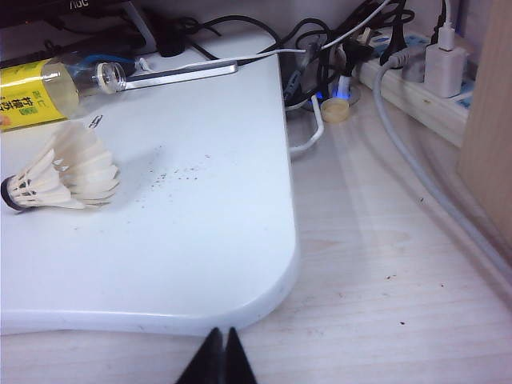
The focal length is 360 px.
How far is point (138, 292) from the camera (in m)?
0.20
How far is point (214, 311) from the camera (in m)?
0.18
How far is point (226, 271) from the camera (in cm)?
19.8
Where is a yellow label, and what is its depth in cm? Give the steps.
Position in the image: (26, 102)
Endpoints: (21, 65), (32, 123)
Apparent size = sqrt((32 - 21)^2 + (123 - 65)^2) = 59 px
True size ≈ 5.9 cm
Depth = focal length * true size / apparent size = 360 * 5.9 / 59 = 36.0 cm
